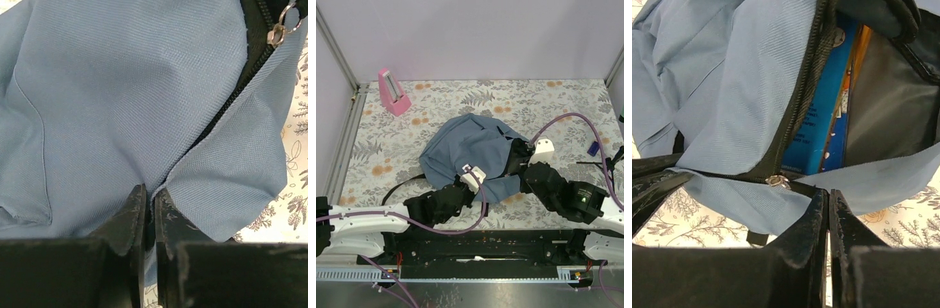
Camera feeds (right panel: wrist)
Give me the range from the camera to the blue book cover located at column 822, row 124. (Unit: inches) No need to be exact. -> Approx. 9 in.
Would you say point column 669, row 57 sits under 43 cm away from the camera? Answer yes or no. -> Yes.
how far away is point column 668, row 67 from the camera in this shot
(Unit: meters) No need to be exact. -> Approx. 0.31 m.
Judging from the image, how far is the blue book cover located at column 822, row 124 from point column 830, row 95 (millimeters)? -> Approx. 23 mm.
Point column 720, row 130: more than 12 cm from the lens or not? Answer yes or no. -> Yes.
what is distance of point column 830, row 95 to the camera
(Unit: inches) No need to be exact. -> Approx. 9 in.
